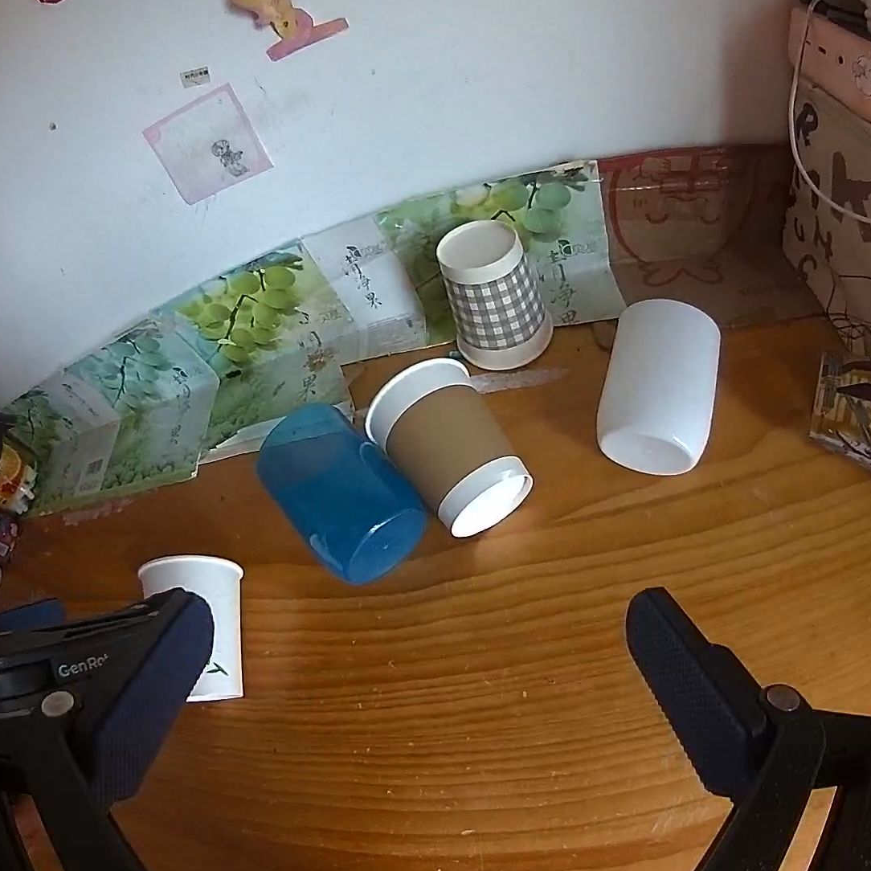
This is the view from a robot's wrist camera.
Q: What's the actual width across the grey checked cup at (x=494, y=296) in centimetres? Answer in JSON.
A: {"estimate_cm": 5.8}
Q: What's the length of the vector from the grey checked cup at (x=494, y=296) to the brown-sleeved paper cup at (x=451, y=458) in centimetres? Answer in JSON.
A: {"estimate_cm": 10.8}
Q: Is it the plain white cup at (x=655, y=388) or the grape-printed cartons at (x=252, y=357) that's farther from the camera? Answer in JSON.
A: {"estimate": "grape-printed cartons"}
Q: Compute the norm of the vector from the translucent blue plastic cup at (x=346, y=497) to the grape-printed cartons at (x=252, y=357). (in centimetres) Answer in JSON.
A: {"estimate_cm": 23.4}
